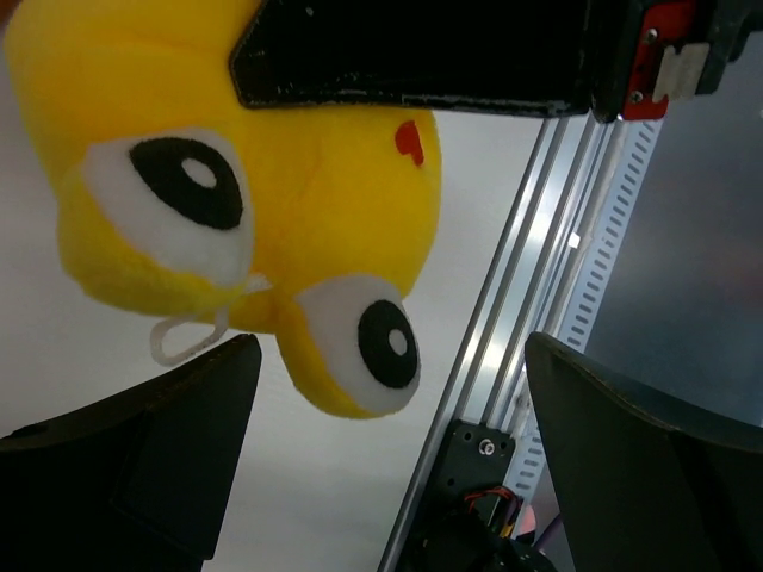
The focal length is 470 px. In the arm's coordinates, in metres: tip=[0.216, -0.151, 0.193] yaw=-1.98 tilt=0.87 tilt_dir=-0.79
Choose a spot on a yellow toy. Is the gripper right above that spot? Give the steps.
Yellow toy: pixel (281, 223)
Spot straight below the gripper: (390, 346)
Gap right in the picture ≈ -0.038 m
Gap up in the picture ≈ 0.037 m
Picture right, in the arm's axes = (cos(yaw), sin(yaw)) = (cos(-1.98), sin(-1.98)) = (-0.398, -0.917)
Picture up, in the arm's axes = (-sin(yaw), cos(yaw)) = (0.917, -0.398)
Move = gap right × picture right + gap up × picture up = -0.038 × (-0.398, -0.917) + 0.037 × (0.917, -0.398) = (0.049, 0.020) m
Goal = tip + move = (0.216, -0.151) + (0.049, 0.020) = (0.265, -0.131) m
Length of the move = √(0.049² + 0.020²) = 0.053 m
Lined up (within 0.02 m)? 0.053 ≥ 0.02, so no
